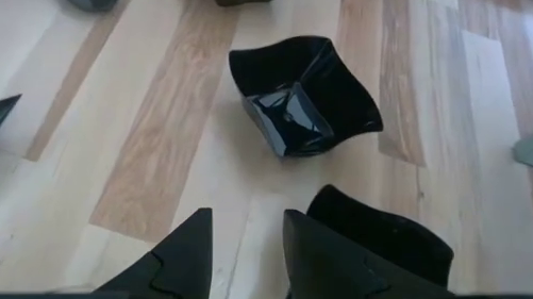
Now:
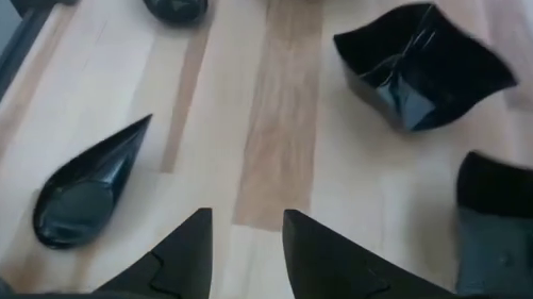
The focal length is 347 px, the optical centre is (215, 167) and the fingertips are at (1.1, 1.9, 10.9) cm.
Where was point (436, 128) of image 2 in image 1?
[308, 157]
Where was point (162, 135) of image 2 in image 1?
[37, 118]
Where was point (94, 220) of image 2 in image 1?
out of view
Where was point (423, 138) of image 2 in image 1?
[297, 166]
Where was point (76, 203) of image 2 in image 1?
out of view
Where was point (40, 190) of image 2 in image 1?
out of view
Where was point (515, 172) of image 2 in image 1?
[372, 211]
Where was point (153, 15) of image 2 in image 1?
out of view
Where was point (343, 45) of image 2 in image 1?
[237, 61]
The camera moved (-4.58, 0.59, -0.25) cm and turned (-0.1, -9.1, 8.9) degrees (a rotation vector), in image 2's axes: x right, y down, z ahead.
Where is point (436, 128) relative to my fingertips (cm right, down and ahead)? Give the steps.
Match in image 1: (308, 157)
Lens distortion: small
Corrected for the turn = (308, 157) rotated by (0.1, 9.1, -8.9) degrees = (367, 136)
Parallax in x = 367 - 436 = -69 px
Pixels from centre = 367 - 215 = 152 px
Depth = (focal length * move right - pixels from centre * move ahead) / parallax = (347 * (-4.58) - 152 * (-0.25)) / (-69) = (-1589.26 - (-38)) / (-69) = -1551.26 / (-69) = 22.5 cm
Right of the camera ≈ 14.5 cm
Down from the camera ≈ -2.6 cm
Offset = (right, down, depth) - fingertips = (14.5, -2.6, 22.5) - (1.1, 1.9, 10.9) = (13.4, -4.5, 11.6) cm
Between the fingers? no
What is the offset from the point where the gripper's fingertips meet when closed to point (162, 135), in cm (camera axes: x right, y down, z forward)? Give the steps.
Match in image 1: (37, 118)
Lens distortion: small
Corrected for the turn = (37, 118) rotated by (0.1, 9.1, -8.9) degrees = (97, 143)
Parallax in x = 97 - 162 = -65 px
Pixels from centre = 97 - 215 = -118 px
Depth = (focal length * move right - pixels from centre * move ahead) / parallax = (347 * (-4.58) - (-118) * (-0.25)) / (-65) = (-1589.26 - 29.5) / (-65) = -1618.76 / (-65) = 24.9 cm
Right of the camera = (x - centre x) * depth / focal length = (162 - 215) * 24.9 / 347 = -3.8 cm
Down from the camera = (y - centre y) * depth / focal length = (135 - 167) * 24.9 / 347 = -2.3 cm
Offset = (right, down, depth) - fingertips = (-3.8, -2.3, 24.9) - (1.1, 1.9, 10.9) = (-4.9, -4.2, 14.0) cm
Between the fingers? no
